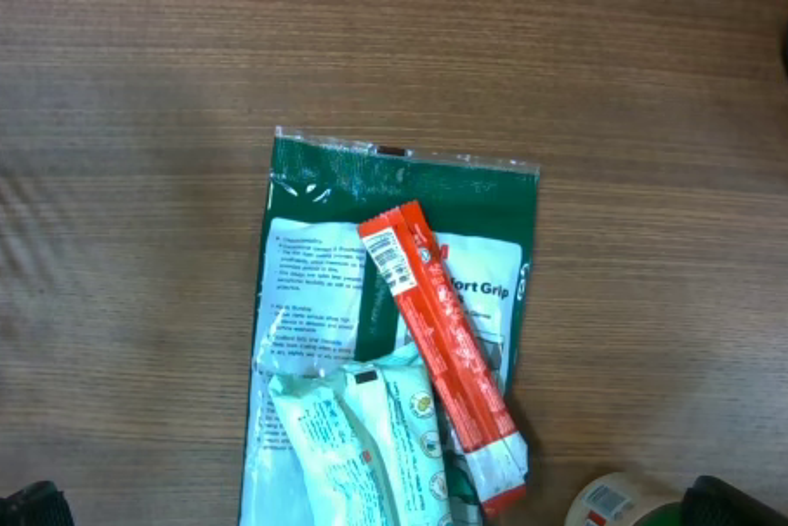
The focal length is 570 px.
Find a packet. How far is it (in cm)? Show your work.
Location: (358, 419)
Opposite edges: (310, 495), (444, 466)
Size in the image = √((444 − 310)² + (495 − 466)²) = 137 px
Actual size ≈ 6.2 cm
Depth = focal length × actual size ÷ size in the image = 570 × 6.2 ÷ 137 = 25.8 cm
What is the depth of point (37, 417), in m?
0.283
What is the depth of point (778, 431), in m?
0.312
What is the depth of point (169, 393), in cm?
28.8
